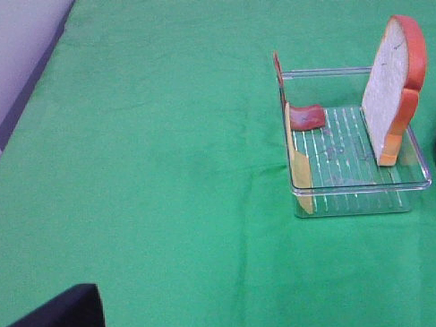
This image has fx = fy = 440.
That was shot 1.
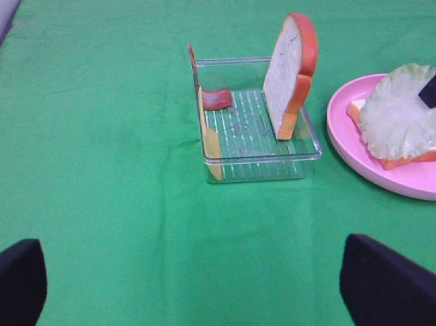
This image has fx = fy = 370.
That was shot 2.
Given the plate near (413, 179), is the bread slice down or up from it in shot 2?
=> Up
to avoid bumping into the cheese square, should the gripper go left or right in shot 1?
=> Left
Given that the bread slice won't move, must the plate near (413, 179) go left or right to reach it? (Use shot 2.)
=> Left
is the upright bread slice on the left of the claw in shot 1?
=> No
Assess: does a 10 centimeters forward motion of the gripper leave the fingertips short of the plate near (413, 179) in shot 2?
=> Yes
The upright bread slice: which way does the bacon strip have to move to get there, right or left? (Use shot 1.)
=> Right
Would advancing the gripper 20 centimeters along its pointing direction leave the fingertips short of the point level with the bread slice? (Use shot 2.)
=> Yes
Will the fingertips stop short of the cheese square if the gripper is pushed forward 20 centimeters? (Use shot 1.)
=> Yes
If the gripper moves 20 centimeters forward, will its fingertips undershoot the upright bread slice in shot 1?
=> Yes
